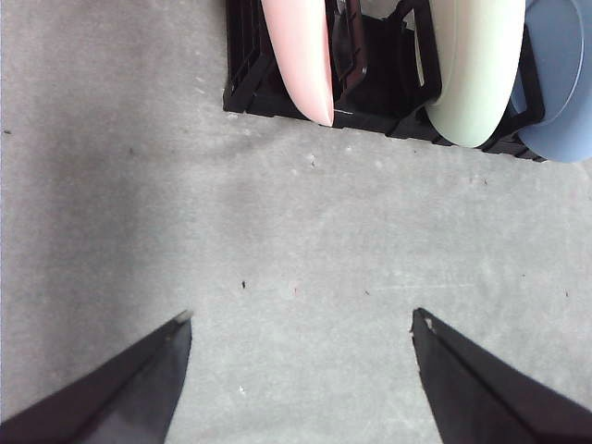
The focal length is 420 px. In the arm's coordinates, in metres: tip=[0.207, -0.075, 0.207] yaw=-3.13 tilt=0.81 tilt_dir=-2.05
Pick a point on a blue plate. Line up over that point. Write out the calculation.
Blue plate: at (560, 23)
Going straight down, the gripper lands at: (182, 351)
Error right in the image ≈ 0.280 m
Error up in the image ≈ 0.276 m
Image right, in the arm's axes = (cos(yaw), sin(yaw)) = (cos(-3.13), sin(-3.13)) = (-1.000, -0.012)
Image up, in the arm's axes = (-sin(yaw), cos(yaw)) = (0.012, -1.000)
Move = error right × image right + error up × image up = 0.280 × (-1.000, -0.012) + 0.276 × (0.012, -1.000) = (-0.277, -0.279) m
New position = tip + move = (0.207, -0.075) + (-0.277, -0.279) = (-0.070, -0.354) m
Length of the move = √((-0.277)² + (-0.279)²) = 0.393 m
Lined up before moving (within 0.02 m)? 0.393 ≥ 0.02, so no
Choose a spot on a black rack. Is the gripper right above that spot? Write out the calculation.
Black rack: at (381, 94)
Going straight down, the gripper lands at: (182, 351)
Error right in the image ≈ 0.156 m
Error up in the image ≈ 0.230 m
Image right, in the arm's axes = (cos(yaw), sin(yaw)) = (cos(-3.13), sin(-3.13)) = (-1.000, -0.012)
Image up, in the arm's axes = (-sin(yaw), cos(yaw)) = (0.012, -1.000)
Move = error right × image right + error up × image up = 0.156 × (-1.000, -0.012) + 0.230 × (0.012, -1.000) = (-0.153, -0.232) m
New position = tip + move = (0.207, -0.075) + (-0.153, -0.232) = (0.054, -0.307) m
Length of the move = √((-0.153)² + (-0.232)²) = 0.278 m
Lined up (within 0.02 m)? 0.278 ≥ 0.02, so no
